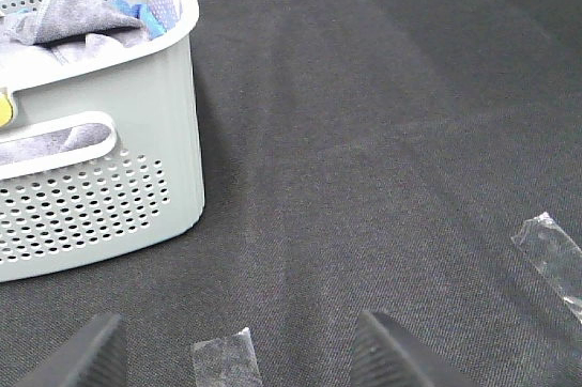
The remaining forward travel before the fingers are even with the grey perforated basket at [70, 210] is 25 cm.
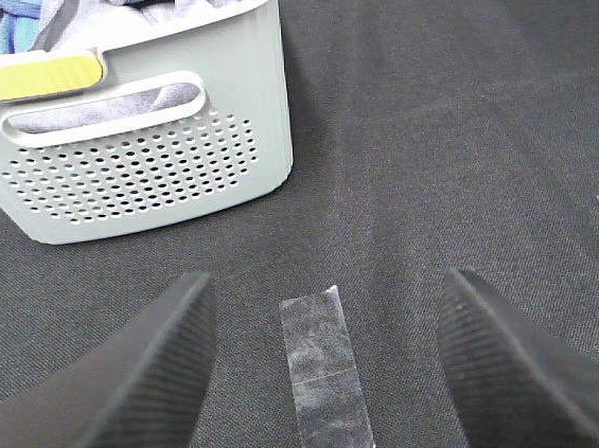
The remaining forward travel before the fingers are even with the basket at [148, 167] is 25 cm.
